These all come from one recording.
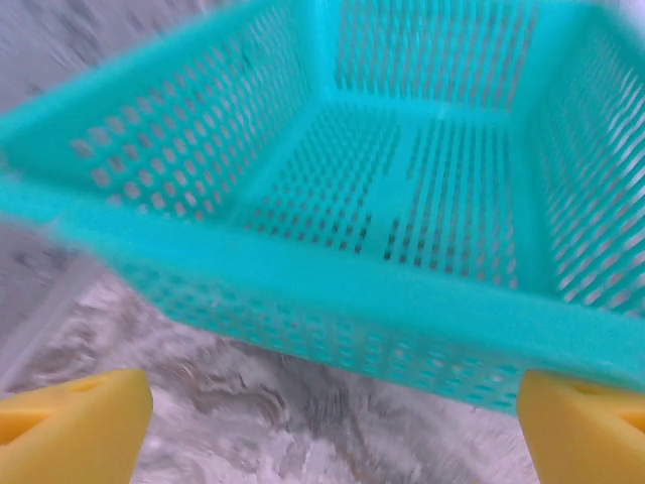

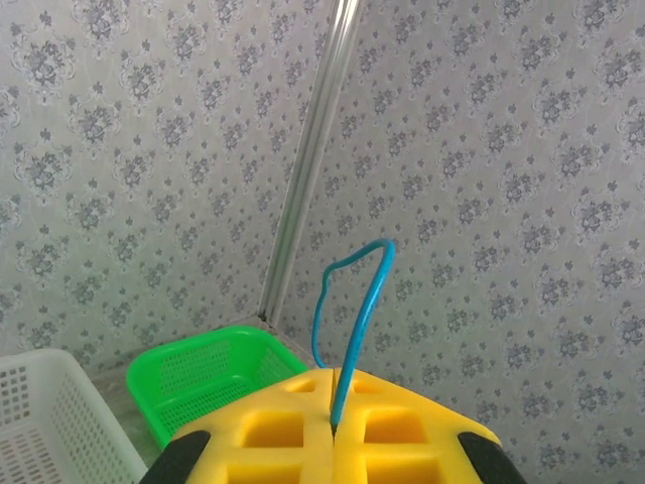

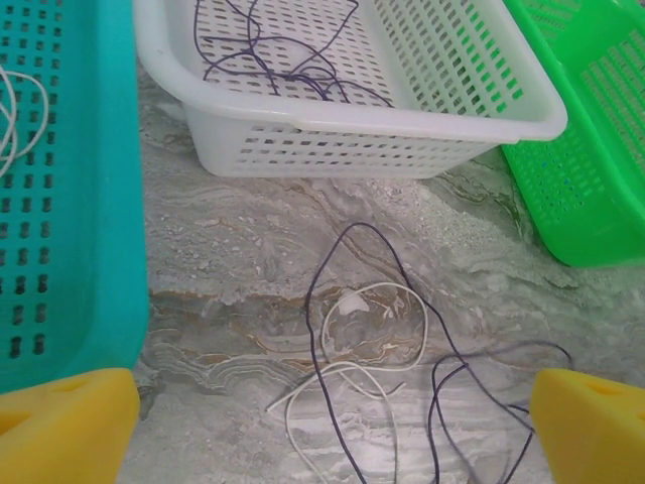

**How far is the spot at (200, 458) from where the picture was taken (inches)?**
8 inches

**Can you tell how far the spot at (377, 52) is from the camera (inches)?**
15 inches

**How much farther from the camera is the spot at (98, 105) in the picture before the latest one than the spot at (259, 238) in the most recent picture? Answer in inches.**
10 inches

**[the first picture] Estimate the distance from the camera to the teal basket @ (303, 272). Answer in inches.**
4 inches

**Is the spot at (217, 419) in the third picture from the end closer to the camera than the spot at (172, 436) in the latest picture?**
no

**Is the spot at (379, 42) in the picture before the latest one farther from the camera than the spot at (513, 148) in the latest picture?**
yes

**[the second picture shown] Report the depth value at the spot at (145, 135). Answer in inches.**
23 inches

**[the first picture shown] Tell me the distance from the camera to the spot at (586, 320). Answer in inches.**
3 inches

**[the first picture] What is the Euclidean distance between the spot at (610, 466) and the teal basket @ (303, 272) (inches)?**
3 inches

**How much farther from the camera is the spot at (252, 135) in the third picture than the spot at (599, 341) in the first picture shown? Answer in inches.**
5 inches

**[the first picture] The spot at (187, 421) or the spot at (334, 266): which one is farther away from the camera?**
the spot at (187, 421)

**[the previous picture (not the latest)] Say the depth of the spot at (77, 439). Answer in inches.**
20 inches

